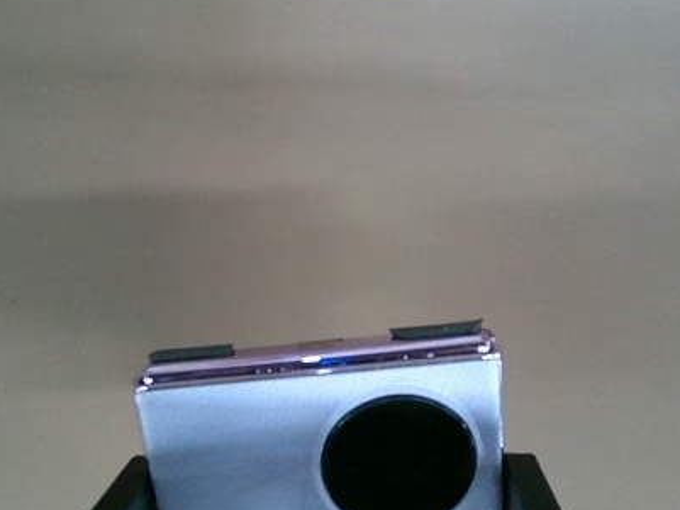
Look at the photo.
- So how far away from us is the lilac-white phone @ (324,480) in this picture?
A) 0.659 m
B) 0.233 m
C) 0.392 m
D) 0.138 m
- D)
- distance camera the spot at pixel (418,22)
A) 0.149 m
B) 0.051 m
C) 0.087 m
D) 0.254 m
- D)
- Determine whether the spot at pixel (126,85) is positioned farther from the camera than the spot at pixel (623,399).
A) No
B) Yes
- A)
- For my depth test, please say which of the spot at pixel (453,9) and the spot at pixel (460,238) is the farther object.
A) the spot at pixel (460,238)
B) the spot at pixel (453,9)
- A)
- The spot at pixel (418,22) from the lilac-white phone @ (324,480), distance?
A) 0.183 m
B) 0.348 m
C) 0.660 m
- A)
